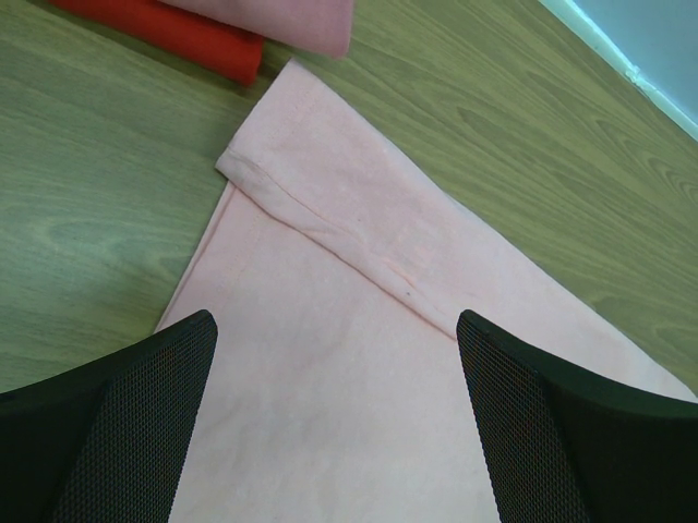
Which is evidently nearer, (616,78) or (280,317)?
(280,317)

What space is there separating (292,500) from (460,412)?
13.2 cm

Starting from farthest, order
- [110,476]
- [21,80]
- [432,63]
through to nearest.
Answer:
[432,63] > [21,80] > [110,476]

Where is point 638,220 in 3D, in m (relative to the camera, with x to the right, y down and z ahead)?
(0.290, -0.047, 0.428)

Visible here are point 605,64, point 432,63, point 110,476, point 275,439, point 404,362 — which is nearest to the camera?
point 110,476

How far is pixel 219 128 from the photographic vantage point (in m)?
0.24

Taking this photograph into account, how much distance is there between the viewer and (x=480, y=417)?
12.6 centimetres

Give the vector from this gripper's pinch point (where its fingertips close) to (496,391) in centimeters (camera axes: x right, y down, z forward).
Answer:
(4.4, 1.4, -3.8)

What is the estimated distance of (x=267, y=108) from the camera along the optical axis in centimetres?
23.6

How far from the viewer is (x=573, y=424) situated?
0.07m

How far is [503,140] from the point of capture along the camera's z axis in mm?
340

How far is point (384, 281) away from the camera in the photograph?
0.920 ft

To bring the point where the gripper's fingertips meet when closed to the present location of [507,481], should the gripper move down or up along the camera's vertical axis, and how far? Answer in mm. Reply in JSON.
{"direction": "down", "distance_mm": 34}

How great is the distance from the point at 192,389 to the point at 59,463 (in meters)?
0.06

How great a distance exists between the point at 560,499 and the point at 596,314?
357mm

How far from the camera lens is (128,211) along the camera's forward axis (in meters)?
0.21

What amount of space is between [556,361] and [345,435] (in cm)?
19.2

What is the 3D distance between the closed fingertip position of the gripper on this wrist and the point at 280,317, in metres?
0.10

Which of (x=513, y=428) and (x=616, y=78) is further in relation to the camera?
(x=616, y=78)

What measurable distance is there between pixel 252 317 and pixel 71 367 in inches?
3.48

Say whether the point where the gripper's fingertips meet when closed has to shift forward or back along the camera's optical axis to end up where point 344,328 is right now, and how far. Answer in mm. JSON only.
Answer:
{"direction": "forward", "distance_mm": 117}

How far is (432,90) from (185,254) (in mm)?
207

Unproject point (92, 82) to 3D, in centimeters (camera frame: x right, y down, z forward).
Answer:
(-12.8, -9.1, 20.8)

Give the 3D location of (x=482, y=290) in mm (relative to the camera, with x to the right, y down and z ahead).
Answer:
(98, 18, 321)

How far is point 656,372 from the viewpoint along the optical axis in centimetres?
42.7

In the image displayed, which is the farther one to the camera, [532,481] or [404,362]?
[404,362]

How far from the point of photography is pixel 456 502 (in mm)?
302
